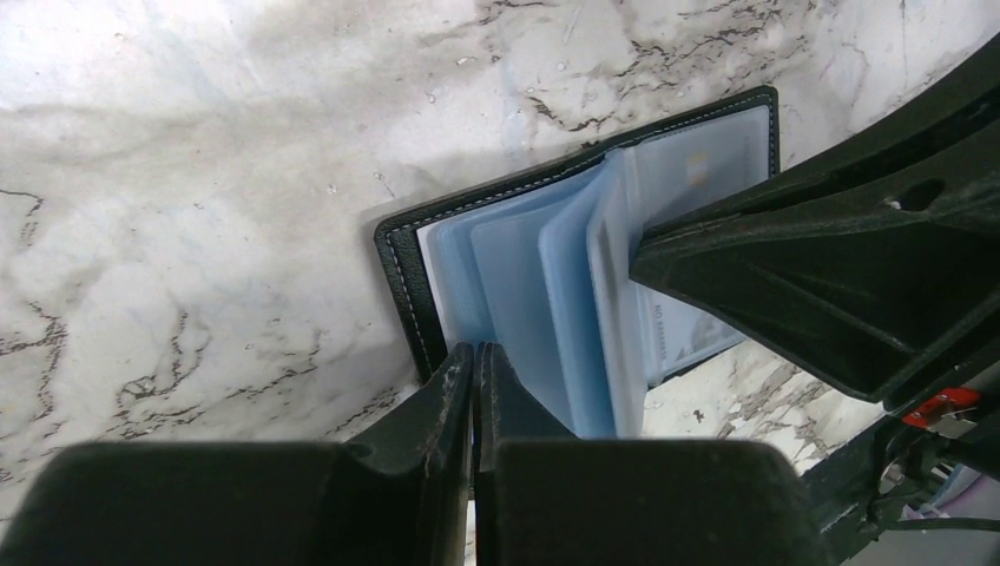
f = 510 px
Q1. What distance lies between the card holder near (508, 254) and the tips of the gripper?
A1. 3.0 centimeters.

